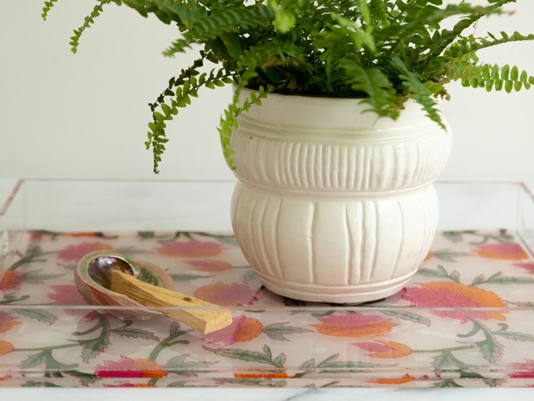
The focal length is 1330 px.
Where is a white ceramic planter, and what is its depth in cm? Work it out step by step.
Location: (335, 196)
Endpoints: (238, 179), (436, 212)
Span in the image = √((436 − 238)² + (212 − 179)²) = 201 px
Real span ≈ 15.1 cm
Distance = focal length × real span / span in the image = 1330 × 15.1 / 201 = 99.9 cm
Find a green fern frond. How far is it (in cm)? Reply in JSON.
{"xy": [488, 10], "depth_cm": 90.0}
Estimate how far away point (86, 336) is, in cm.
97.5
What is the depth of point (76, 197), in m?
1.28
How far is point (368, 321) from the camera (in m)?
0.97
